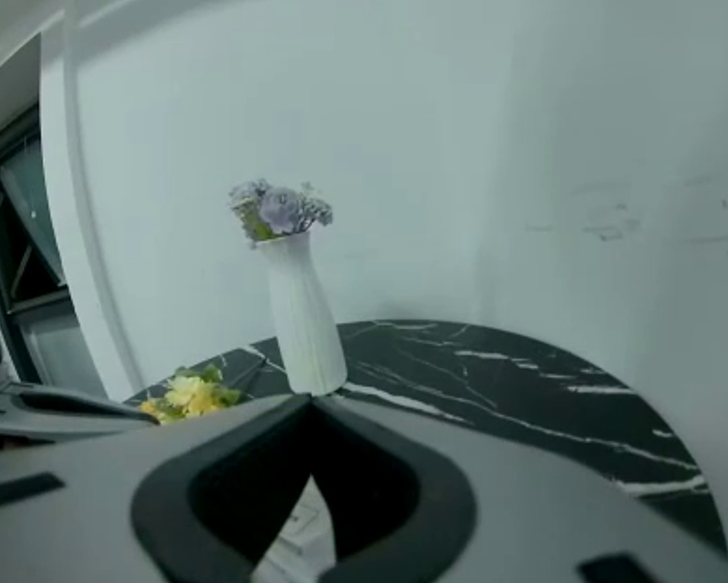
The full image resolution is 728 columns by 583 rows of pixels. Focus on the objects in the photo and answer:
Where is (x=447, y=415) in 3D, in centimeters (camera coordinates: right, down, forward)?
(10.0, 14.8, 32.4)

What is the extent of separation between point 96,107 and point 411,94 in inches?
32.86

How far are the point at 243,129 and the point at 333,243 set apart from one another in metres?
0.34

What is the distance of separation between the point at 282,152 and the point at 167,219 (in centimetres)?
32.9

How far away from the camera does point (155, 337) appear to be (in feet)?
2.08

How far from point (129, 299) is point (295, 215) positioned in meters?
0.60

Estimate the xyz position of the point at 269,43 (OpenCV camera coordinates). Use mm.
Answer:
(-206, -585, 495)

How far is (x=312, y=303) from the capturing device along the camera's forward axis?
0.38 metres

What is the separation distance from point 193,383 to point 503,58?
62.9 centimetres

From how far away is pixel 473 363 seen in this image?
0.41m

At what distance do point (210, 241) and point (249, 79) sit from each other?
403mm

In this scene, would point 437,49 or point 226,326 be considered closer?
point 437,49

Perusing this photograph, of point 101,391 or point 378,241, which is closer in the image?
point 378,241

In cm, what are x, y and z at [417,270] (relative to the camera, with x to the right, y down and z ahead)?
(12.9, -5.1, 67.9)

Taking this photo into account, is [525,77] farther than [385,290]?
No

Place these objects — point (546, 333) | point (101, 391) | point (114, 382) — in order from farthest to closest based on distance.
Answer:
point (101, 391) > point (114, 382) > point (546, 333)

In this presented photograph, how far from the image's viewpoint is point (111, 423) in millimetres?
119

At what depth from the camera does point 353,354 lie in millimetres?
521

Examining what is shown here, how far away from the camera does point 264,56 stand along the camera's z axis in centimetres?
50.2

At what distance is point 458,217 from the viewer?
25.85 inches

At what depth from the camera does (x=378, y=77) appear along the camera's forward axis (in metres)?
0.55

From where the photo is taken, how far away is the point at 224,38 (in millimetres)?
472

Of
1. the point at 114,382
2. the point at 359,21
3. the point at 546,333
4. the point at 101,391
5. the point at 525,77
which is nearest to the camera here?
the point at 525,77
